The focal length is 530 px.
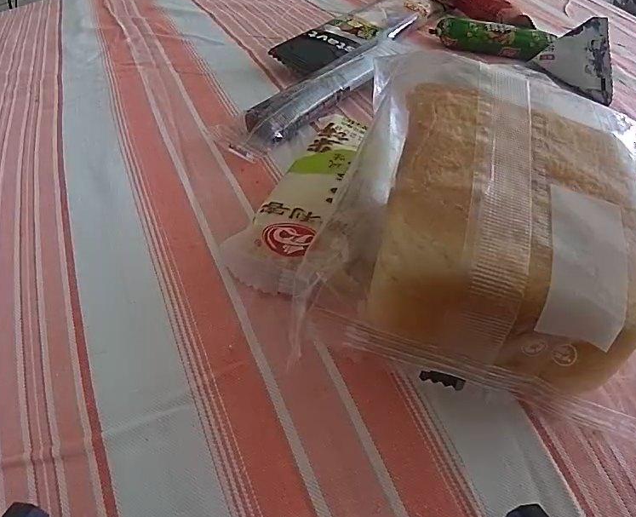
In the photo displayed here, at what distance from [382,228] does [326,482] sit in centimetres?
6.2

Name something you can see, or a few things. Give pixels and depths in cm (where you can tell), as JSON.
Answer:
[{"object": "green sausage pack", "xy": [492, 37], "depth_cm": 31.4}, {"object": "clear bag", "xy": [509, 225]}, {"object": "black packet", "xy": [352, 33], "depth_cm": 28.8}, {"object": "dark long packet", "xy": [309, 101], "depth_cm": 22.4}]

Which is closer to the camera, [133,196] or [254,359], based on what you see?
[254,359]

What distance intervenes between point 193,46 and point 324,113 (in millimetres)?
122

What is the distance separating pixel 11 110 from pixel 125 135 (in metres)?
0.090

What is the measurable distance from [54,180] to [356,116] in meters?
0.136

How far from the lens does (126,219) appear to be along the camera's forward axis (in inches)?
6.90

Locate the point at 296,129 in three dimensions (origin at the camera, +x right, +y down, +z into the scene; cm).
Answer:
(-0.8, -5.7, 22.3)

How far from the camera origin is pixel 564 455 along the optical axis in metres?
0.120

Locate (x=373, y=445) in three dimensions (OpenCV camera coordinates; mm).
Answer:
(14, 45, 120)

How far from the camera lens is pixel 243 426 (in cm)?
12.1

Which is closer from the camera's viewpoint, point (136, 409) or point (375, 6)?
point (136, 409)

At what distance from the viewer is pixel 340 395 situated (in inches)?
5.13

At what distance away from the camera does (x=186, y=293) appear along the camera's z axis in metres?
0.152

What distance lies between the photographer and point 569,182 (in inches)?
4.84

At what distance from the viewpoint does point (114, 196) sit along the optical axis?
185 mm

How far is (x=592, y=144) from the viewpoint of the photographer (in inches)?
5.35

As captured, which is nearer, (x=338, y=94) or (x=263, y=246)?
(x=263, y=246)
